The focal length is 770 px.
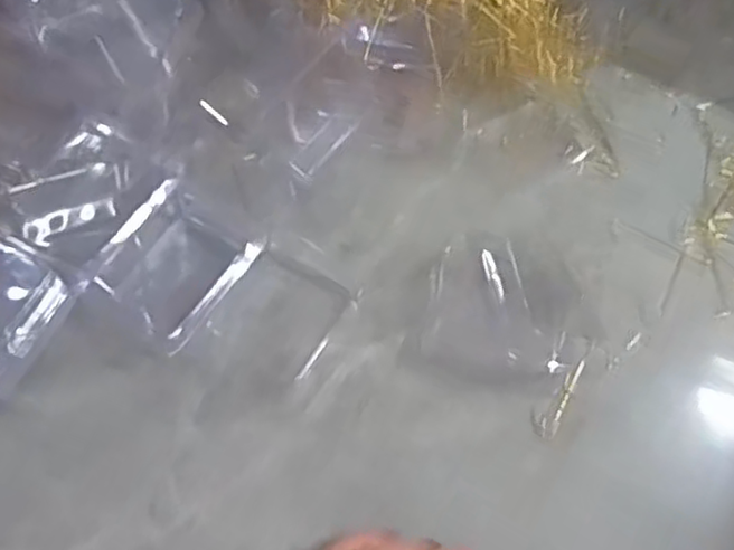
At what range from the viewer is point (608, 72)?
0.53 meters

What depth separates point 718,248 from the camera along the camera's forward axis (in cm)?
47.3

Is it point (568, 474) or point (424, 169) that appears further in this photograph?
point (424, 169)

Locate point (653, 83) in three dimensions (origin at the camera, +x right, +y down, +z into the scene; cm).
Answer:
(19.8, -13.3, 52.5)

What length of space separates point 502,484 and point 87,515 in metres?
0.22

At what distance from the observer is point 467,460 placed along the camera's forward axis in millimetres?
420

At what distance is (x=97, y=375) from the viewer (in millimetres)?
428

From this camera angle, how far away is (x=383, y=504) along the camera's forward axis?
1.342 feet

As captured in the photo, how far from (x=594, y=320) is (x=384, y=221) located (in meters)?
0.14

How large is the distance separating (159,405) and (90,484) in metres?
0.05

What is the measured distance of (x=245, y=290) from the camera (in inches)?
17.69

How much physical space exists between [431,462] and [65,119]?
29.6cm

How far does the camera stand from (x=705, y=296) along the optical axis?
461 mm

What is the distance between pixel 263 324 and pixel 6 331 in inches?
5.49

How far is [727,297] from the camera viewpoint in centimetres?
46.1

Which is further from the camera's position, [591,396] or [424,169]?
[424,169]

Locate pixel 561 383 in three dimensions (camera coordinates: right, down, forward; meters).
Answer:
(0.110, 0.061, 0.438)

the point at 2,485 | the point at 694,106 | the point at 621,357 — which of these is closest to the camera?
the point at 2,485

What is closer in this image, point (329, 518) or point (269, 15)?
point (329, 518)

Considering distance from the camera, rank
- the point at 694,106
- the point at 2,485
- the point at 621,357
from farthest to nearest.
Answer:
the point at 694,106 > the point at 621,357 > the point at 2,485

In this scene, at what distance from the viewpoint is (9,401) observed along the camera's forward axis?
16.45 inches

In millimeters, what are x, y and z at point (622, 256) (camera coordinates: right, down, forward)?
(157, -12, 473)

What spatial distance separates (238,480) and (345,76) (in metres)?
0.25
